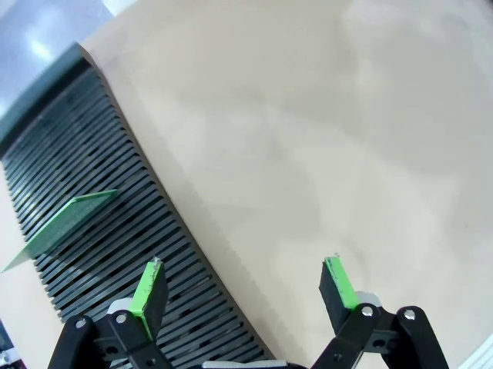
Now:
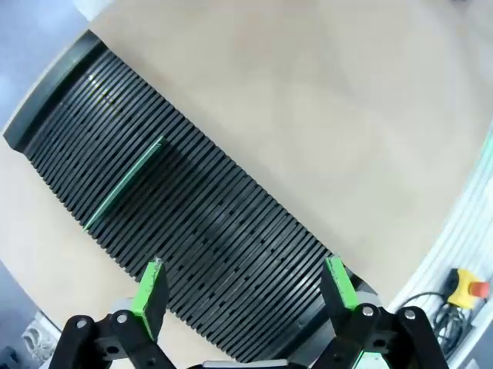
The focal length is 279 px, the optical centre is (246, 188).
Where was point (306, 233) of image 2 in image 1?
[260, 352]
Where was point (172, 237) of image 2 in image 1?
[104, 302]
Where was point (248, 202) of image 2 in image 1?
[192, 294]
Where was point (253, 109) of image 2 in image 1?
[237, 172]
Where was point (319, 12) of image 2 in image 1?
[361, 51]
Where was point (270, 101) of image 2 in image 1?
[262, 166]
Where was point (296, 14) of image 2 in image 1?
[329, 49]
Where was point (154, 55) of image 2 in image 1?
[140, 81]
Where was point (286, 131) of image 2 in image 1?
[273, 212]
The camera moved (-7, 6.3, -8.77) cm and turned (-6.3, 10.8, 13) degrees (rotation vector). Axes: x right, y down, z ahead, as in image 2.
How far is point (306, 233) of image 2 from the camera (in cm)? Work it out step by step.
Match in image 1: (260, 352)
Lens distortion: too large to triangulate
Depth by eye ~ 31.3 cm
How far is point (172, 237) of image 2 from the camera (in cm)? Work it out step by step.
Match in image 1: (104, 302)
Lens distortion: too large to triangulate
Depth by eye ~ 30.1 cm
